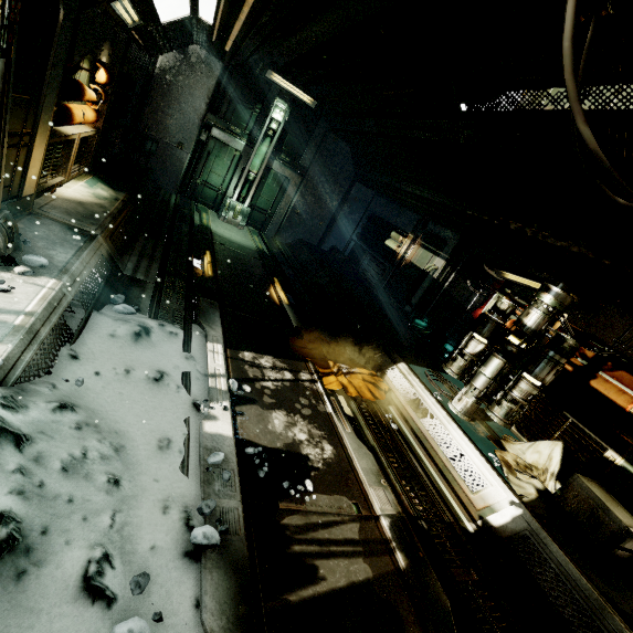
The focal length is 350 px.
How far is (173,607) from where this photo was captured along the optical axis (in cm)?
208

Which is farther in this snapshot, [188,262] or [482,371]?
[188,262]

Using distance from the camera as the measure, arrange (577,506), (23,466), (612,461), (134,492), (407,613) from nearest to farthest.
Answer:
(23,466), (134,492), (407,613), (577,506), (612,461)

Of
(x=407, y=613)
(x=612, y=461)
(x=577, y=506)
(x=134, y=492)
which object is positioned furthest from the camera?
(x=612, y=461)

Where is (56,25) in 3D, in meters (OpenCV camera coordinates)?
(-2.65, -2.96, 3.46)

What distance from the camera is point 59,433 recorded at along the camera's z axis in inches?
91.6

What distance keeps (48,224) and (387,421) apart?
5323mm

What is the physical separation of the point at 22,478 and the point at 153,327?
249 centimetres

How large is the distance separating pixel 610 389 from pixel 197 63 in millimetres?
12189

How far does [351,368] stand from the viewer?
20.4 ft

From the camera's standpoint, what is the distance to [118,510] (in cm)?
226

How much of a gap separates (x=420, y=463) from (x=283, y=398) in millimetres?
2084

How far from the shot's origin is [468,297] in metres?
9.90

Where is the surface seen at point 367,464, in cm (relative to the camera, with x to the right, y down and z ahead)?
(59, 173, 419)

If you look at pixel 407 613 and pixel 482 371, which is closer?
pixel 407 613

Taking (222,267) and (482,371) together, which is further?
(222,267)

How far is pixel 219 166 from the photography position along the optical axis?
11264 millimetres

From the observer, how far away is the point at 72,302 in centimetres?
392

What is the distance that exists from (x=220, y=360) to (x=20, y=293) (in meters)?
2.14

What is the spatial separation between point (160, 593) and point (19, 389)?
1.65 m

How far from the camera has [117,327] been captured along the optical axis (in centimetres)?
385

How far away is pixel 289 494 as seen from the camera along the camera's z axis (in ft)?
10.8

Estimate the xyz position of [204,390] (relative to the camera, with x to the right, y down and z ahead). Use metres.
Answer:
(-1.25, 0.82, 3.91)
